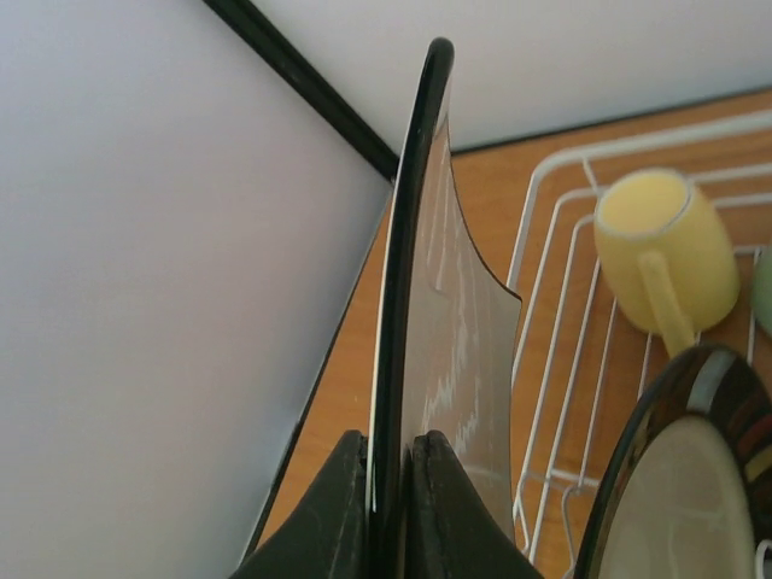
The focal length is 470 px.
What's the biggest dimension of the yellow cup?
12 centimeters
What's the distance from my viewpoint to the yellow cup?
28 centimeters
